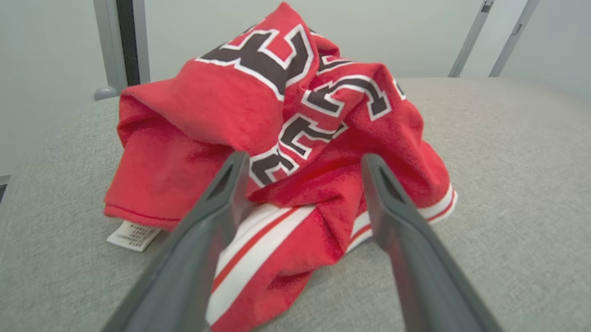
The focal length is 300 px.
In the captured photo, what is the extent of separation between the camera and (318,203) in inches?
5.97

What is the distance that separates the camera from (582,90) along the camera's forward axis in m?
0.765

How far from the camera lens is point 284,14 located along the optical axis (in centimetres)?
14.7

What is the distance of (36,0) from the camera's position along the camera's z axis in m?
0.424

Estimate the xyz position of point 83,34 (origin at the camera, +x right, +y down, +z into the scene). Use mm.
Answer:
(-358, -221, 481)

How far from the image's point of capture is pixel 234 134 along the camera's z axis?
4.91 inches

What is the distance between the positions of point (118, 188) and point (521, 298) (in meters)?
0.241

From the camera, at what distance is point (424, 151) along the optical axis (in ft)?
0.490

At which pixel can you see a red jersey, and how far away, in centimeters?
[286,112], 14.0 centimeters

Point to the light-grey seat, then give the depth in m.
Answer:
(554, 202), 0.249 m

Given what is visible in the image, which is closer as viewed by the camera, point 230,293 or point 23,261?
point 230,293

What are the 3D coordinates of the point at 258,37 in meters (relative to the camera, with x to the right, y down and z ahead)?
(-0.018, -0.062, 0.138)

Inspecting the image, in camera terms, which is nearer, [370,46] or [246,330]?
[246,330]

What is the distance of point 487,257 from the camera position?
191 millimetres

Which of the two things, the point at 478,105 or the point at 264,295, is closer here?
the point at 264,295

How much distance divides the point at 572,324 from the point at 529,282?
0.029 meters

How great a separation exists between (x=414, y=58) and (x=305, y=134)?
94.8 centimetres

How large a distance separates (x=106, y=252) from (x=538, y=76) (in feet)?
3.861

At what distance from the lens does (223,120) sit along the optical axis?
12.5cm
